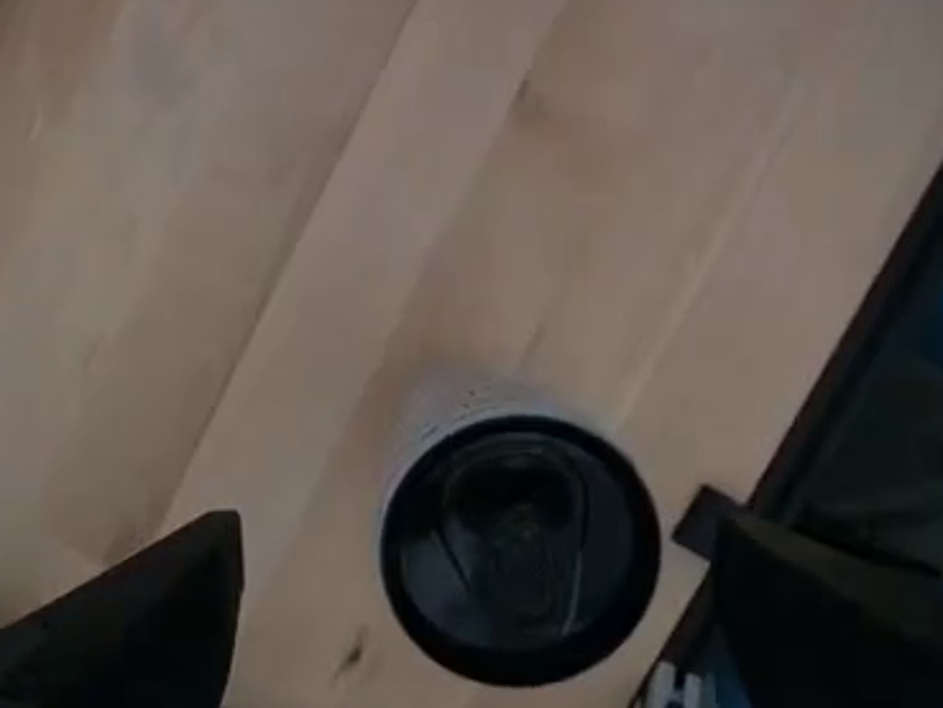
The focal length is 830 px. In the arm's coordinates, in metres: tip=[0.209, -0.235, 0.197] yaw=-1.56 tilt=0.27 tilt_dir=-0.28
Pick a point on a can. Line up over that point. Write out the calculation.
Can: at (517, 548)
Spot straight below the gripper: (445, 487)
Gap right in the picture ≈ 0.015 m
Gap up in the picture ≈ -0.013 m
Picture right, in the arm's axes = (cos(yaw), sin(yaw)) = (cos(-1.56), sin(-1.56)) = (0.011, -1.000)
Picture up, in the arm's axes = (-sin(yaw), cos(yaw)) = (1.000, 0.011)
Move = gap right * picture right + gap up * picture up = 0.015 * (0.011, -1.000) + (-0.013) * (1.000, 0.011) = (-0.013, -0.015) m
Target = tip + move = (0.209, -0.235) + (-0.013, -0.015) = (0.196, -0.250) m
Length of the move = sqrt((-0.013)^2 + (-0.015)^2) = 0.01985 m
Lined up to begin with (within 0.02 m)? 0.01985 < 0.02, so yes
